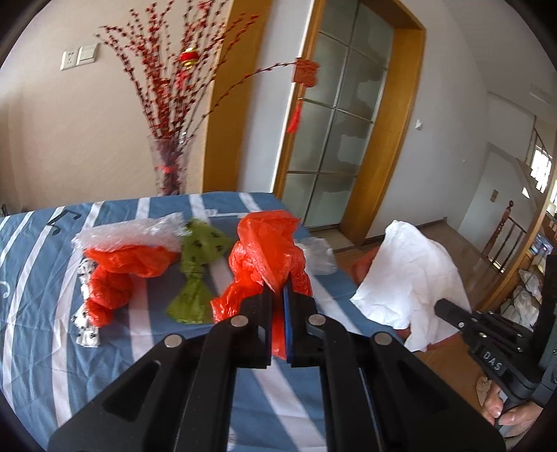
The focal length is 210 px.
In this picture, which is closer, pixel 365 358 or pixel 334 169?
pixel 365 358

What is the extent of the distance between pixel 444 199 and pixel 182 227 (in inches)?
136.07

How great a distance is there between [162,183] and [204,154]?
1.151 feet

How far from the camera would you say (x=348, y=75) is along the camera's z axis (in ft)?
3.832

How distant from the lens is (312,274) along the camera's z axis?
1.181 ft

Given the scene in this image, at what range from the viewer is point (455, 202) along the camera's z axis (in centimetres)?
295.0

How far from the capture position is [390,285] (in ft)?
0.728

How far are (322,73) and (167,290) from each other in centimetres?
143.5

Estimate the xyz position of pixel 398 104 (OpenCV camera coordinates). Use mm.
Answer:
(930, -947, 1244)

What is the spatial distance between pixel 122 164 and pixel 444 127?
2.679 metres

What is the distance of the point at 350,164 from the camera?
1.663 meters

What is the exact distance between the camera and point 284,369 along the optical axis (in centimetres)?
20.8

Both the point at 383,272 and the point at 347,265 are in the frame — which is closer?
the point at 383,272

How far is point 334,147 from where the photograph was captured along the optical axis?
1497 millimetres

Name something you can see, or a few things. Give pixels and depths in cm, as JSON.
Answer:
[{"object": "red bag", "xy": [267, 243], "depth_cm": 12.4}]

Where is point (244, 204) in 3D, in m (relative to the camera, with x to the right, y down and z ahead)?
(-0.079, -0.058, 0.523)

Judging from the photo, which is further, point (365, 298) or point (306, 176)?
point (306, 176)

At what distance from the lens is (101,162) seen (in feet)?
2.030
